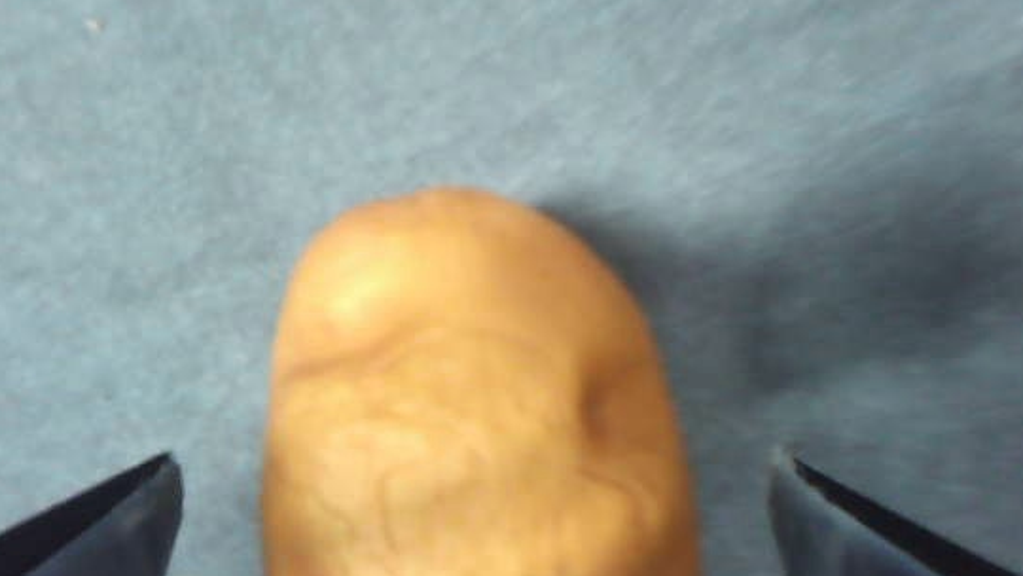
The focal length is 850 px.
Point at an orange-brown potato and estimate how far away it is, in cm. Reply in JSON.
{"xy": [476, 465], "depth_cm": 9.5}
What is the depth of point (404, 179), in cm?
15.3
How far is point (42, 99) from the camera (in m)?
0.153
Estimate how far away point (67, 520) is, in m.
0.103
